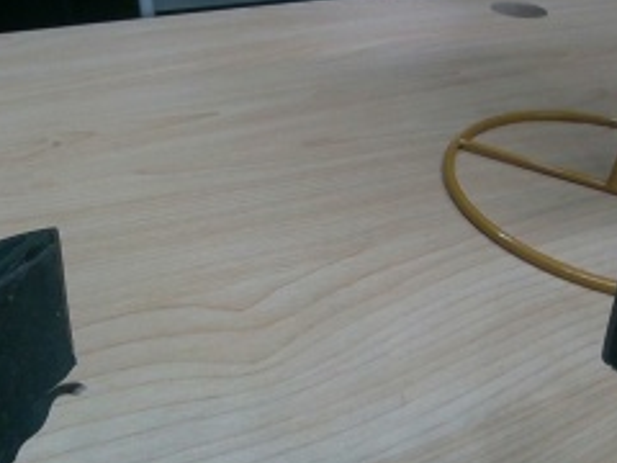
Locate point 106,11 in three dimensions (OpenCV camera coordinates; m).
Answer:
(-0.571, -0.622, 1.555)

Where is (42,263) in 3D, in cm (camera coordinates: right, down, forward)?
(-3.9, 0.5, 7.9)

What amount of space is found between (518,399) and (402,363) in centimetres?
3.8

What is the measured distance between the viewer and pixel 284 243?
24.1 centimetres

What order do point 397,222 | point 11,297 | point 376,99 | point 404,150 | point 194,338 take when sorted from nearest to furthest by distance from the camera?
1. point 11,297
2. point 194,338
3. point 397,222
4. point 404,150
5. point 376,99

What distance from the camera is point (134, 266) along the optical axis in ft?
0.745

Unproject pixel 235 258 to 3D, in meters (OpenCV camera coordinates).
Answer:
(-0.031, 0.011, 0.232)

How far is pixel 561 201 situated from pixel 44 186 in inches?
9.87

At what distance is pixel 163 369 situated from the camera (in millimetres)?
186

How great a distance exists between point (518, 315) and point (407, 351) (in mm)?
47

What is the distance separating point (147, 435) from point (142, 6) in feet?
5.361

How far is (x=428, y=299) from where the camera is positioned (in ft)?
0.710

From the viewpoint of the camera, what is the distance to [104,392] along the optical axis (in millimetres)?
178

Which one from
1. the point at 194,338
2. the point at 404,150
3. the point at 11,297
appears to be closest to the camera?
the point at 11,297

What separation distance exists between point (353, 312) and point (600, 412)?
8.6 cm

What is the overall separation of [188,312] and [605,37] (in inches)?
16.87

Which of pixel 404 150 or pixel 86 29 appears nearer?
pixel 404 150

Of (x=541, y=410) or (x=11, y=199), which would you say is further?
(x=11, y=199)

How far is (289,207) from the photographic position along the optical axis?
262mm

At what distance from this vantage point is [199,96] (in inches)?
13.94

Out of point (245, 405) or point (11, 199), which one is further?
point (11, 199)

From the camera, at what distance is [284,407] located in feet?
0.578

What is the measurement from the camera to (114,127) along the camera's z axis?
1.052ft
